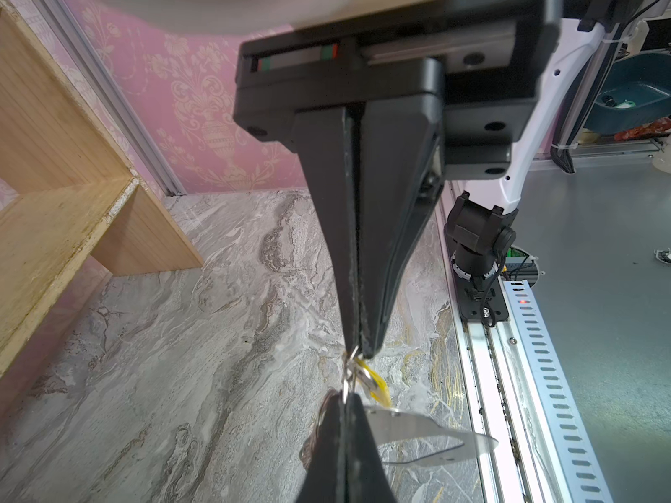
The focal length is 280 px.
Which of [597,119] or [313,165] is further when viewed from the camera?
[597,119]

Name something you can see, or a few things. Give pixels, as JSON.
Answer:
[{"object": "keyring", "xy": [377, 386]}]

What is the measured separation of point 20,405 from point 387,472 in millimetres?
590

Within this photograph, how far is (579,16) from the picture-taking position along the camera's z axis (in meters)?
0.27

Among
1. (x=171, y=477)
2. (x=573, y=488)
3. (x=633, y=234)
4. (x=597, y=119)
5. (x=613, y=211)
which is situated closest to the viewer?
(x=573, y=488)

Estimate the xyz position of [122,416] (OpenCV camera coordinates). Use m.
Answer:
(-0.322, 0.232, 0.443)

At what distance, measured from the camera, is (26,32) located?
1.047 feet

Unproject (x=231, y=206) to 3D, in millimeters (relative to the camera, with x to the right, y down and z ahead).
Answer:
(-262, -107, 727)

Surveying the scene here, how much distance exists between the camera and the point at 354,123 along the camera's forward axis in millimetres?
87

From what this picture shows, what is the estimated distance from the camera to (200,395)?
44.2 centimetres

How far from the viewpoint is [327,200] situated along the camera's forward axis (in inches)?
3.62

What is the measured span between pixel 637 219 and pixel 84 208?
0.92 metres

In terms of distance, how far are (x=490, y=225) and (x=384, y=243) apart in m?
0.34

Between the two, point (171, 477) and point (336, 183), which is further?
point (171, 477)

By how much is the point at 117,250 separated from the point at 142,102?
0.35m

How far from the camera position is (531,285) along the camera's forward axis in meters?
0.46

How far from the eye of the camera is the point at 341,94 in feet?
0.28

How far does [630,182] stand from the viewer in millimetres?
559
